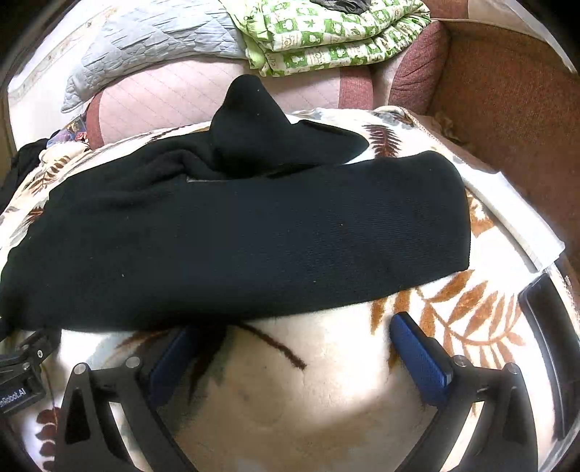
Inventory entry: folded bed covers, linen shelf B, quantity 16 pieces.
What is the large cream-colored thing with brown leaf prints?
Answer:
It is a sheet or blanket spread over the surface.
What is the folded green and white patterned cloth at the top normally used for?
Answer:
Covering a bed or keeping warm
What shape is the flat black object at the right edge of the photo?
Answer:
It is a thin rectangle.
Which lies at the greater depth: the surface at column 280, row 433 or the surface at column 312, row 259?
Answer:
the surface at column 312, row 259
How much further from the camera does the spot at column 253, row 236 appear to be than the surface at column 422, row 383, in inches?
Answer:
2.2 in
Between the surface at column 403, row 249 and the surface at column 256, row 162, what's closest to the camera?
Answer:
the surface at column 403, row 249
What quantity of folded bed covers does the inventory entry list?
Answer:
The entry lists 16 pieces.
